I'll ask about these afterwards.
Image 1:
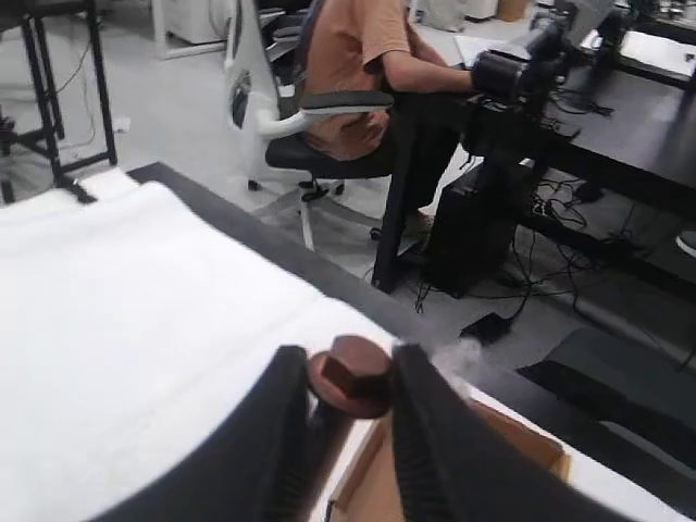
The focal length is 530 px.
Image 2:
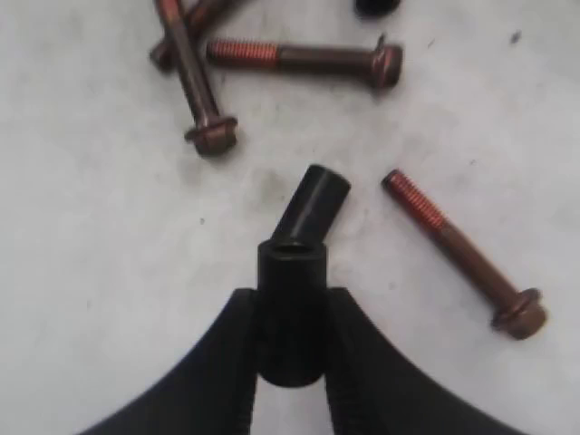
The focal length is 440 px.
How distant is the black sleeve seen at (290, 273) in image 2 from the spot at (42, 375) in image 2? 12.7 cm
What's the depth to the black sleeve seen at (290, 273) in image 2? 10.7 cm
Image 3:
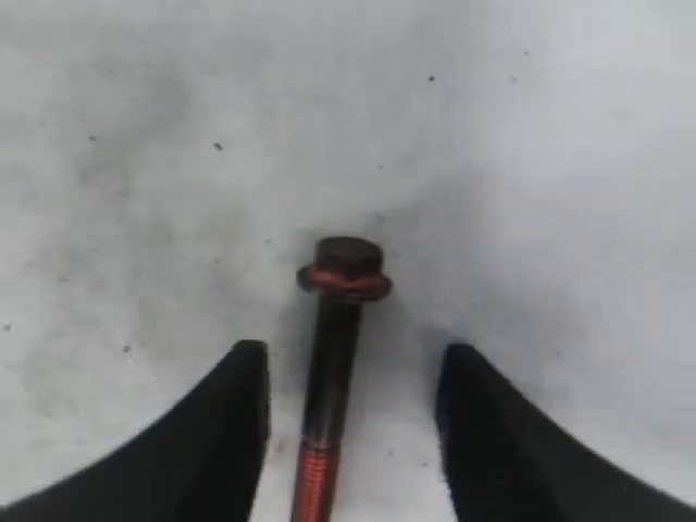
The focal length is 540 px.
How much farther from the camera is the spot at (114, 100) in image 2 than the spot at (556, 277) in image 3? 6.1 cm
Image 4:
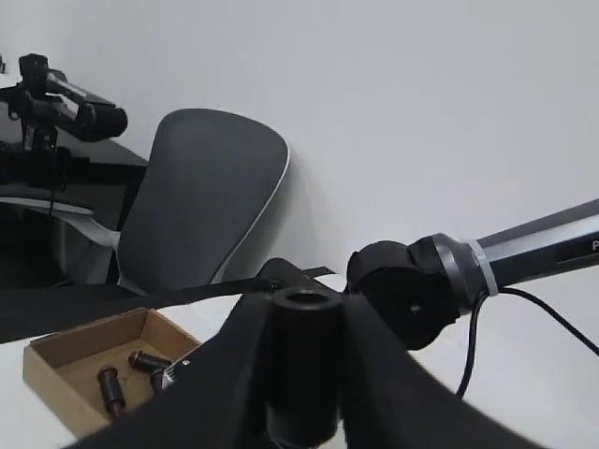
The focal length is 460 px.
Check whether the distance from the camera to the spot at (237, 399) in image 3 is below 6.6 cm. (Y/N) N
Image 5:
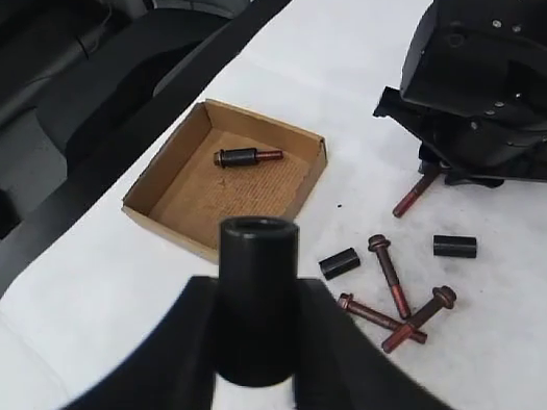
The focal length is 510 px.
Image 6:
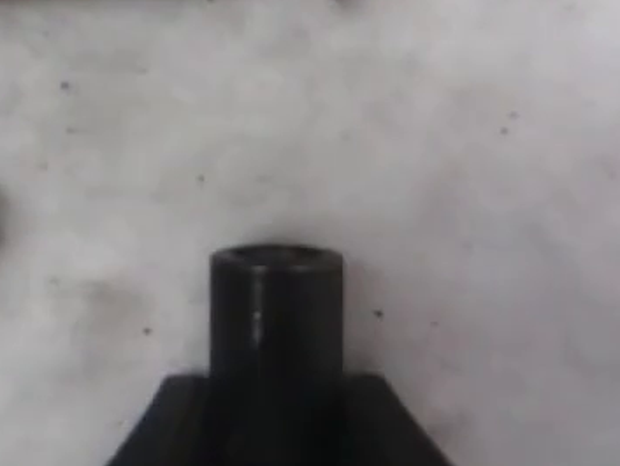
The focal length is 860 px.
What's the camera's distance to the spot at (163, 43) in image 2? 17.0 cm
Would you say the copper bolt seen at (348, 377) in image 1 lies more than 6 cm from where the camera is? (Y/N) Y
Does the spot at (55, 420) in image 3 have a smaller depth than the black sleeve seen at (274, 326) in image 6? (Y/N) N
